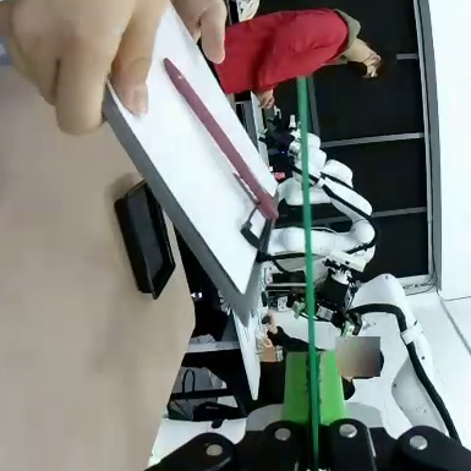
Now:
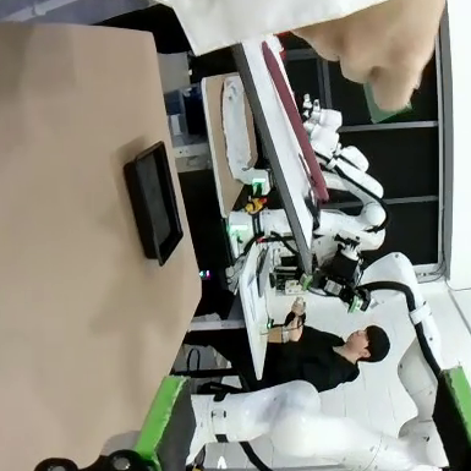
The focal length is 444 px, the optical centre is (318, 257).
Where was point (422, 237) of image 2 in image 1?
[412, 249]
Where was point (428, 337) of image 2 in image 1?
[420, 356]
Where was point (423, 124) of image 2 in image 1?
[410, 135]
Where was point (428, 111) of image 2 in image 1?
[414, 123]
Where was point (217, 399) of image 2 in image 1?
[214, 426]
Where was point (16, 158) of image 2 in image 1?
[8, 206]
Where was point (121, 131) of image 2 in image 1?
[110, 167]
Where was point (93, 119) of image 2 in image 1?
[82, 158]
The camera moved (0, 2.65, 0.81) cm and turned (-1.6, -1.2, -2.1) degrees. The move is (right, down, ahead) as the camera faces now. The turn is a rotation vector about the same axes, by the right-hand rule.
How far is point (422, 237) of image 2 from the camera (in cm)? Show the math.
Same point in image 1: (412, 249)
Lens distortion: small
With the camera's turn undone = (412, 249) rotated by (1.6, 1.2, 2.1) degrees = (422, 240)
Disparity in y = 240 - 237 = 3 px, too small to triangulate
Estimated depth ≈ 534.4 cm
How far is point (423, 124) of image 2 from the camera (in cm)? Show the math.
Same point in image 1: (410, 135)
Lens distortion: too large to triangulate
Estimated depth ≈ 466.5 cm
